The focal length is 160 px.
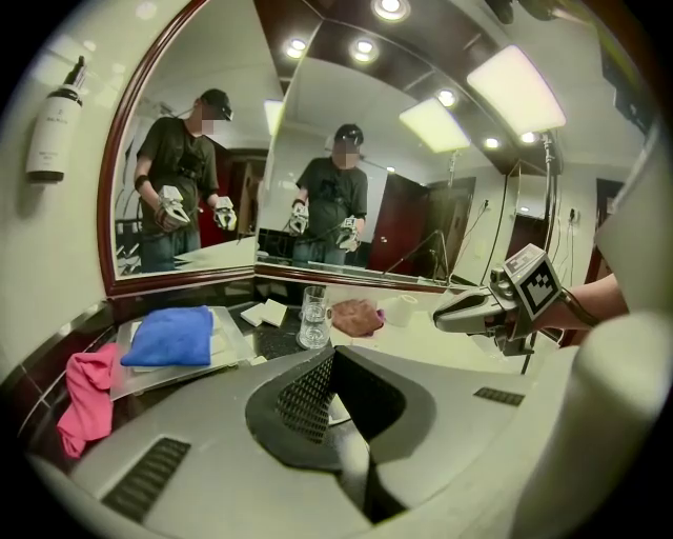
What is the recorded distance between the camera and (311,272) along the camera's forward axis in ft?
1.66

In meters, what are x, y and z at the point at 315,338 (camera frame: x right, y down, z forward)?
(-0.039, 0.170, 0.361)

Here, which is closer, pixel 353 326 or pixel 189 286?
pixel 189 286

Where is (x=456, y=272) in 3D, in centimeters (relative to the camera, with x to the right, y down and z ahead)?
(132.7, 4.7, 143.9)

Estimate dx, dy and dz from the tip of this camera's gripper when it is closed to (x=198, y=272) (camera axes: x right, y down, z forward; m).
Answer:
(-0.340, -0.042, 0.215)

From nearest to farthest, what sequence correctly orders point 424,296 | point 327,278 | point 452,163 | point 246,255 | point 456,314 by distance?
point 456,314, point 246,255, point 327,278, point 424,296, point 452,163

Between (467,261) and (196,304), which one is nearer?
(196,304)

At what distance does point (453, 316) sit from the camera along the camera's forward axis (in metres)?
0.20

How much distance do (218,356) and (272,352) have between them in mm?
125

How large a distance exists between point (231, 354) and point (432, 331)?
0.65 meters

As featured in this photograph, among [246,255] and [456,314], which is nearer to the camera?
[456,314]

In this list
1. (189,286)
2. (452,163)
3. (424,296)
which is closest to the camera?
(189,286)

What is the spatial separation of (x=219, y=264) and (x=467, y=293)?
0.56 metres

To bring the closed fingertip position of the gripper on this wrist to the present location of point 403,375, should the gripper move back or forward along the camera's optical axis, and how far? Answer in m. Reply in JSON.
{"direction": "back", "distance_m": 0.047}

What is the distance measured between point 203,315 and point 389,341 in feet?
1.62

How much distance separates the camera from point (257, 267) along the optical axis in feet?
1.50

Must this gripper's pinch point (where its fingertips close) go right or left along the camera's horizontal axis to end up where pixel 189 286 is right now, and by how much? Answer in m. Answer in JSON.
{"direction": "left", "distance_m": 0.359}

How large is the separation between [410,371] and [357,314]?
1.464 feet

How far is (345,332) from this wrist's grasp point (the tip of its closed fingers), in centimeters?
36.3

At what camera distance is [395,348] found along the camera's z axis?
412 mm

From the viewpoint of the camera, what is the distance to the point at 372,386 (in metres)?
0.07

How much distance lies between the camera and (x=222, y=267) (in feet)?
1.23

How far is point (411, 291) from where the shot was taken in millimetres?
620

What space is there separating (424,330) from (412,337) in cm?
10.0

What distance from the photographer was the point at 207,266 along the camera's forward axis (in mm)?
343

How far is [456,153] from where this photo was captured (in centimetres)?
78.3

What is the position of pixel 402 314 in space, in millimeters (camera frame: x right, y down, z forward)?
(248, 166, 526)
